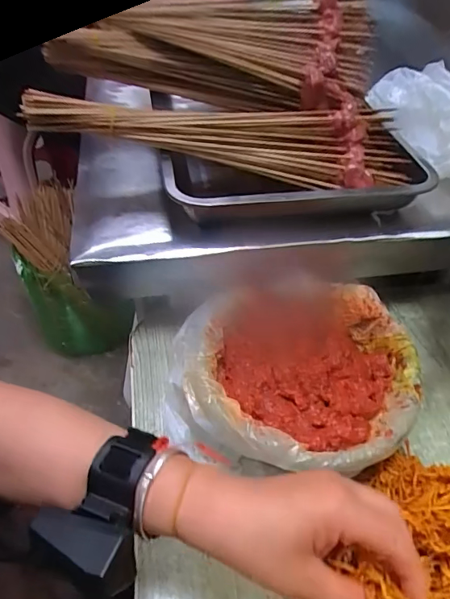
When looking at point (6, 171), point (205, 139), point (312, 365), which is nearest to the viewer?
point (312, 365)

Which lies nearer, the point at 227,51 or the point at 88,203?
the point at 88,203

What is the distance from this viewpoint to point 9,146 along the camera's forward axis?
1.195 metres

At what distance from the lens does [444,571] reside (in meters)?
0.342

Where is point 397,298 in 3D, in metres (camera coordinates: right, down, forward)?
(0.231, -0.002, 0.605)

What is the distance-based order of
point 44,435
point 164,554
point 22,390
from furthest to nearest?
1. point 164,554
2. point 22,390
3. point 44,435

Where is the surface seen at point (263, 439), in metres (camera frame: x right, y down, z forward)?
(0.031, 0.115, 0.368)

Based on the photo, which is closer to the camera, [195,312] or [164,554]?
[164,554]

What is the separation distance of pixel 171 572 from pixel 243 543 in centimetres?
14.2

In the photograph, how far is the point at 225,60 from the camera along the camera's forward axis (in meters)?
0.554

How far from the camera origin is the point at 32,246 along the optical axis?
105.0cm

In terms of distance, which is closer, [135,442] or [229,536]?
[229,536]

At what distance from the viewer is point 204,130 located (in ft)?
1.591

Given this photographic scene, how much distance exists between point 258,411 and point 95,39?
489 mm

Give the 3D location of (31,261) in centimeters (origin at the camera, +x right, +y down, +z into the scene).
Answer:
(-45.2, -8.9, 105.0)

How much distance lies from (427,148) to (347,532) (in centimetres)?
48.2

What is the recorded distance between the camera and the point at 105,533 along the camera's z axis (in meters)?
0.268

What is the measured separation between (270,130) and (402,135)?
0.166 m

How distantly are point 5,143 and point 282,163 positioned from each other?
3.258ft

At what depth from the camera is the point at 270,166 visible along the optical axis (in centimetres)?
49.9

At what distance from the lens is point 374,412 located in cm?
42.6

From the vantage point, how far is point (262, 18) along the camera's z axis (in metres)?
0.530

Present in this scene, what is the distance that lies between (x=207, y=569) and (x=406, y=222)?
43.4cm
